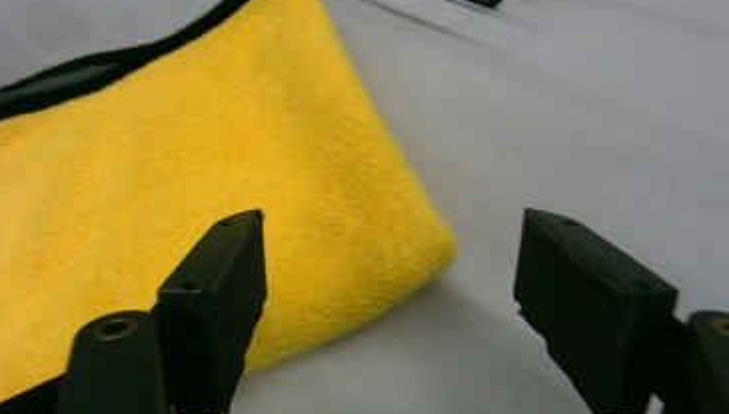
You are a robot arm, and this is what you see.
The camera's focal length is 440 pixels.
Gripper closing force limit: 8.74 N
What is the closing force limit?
8.74 N
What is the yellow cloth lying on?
The yellow cloth is lying on a light grey surface.
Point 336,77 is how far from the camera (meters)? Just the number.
0.178
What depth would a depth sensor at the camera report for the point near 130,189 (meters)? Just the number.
0.170
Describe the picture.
Two black gripper fingers are seen over a fuzzy yellow cloth with a black edge, lying on a light grey surface.
